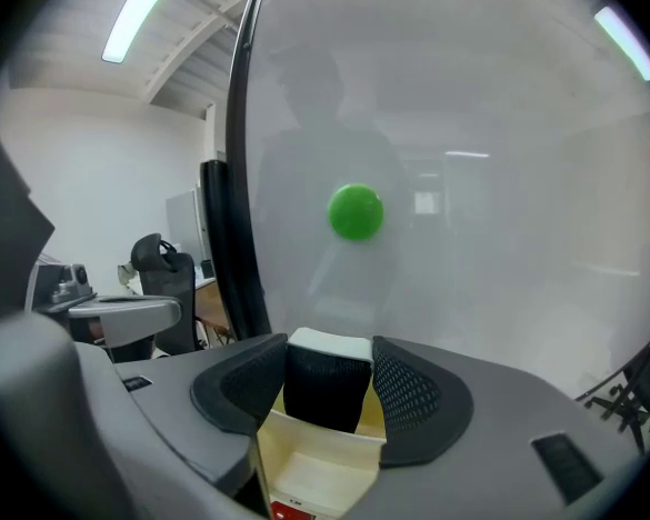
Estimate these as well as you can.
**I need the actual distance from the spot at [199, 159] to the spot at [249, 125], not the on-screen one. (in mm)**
3030

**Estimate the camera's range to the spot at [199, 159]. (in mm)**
2003

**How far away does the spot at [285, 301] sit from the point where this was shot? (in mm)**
138

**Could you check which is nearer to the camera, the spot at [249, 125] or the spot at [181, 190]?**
spot at [249, 125]

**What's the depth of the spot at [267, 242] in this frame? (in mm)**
126

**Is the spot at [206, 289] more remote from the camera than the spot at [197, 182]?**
no

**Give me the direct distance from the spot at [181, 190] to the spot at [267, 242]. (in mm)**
2765

